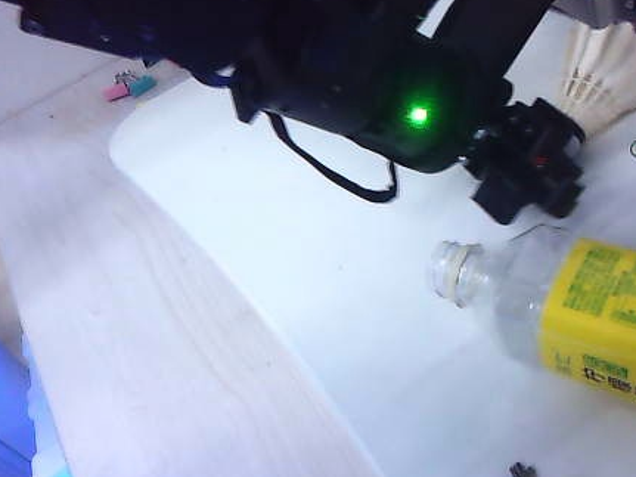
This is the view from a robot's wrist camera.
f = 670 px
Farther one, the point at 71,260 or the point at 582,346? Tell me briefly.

The point at 71,260 is deeper.

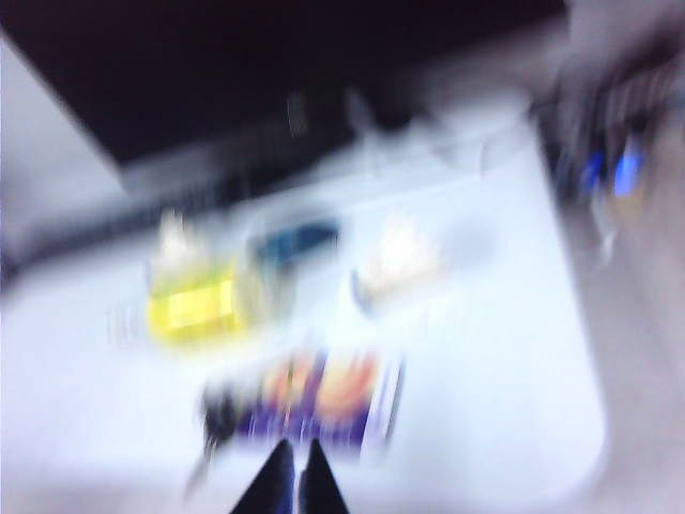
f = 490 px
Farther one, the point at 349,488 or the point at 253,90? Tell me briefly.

The point at 253,90 is deeper.

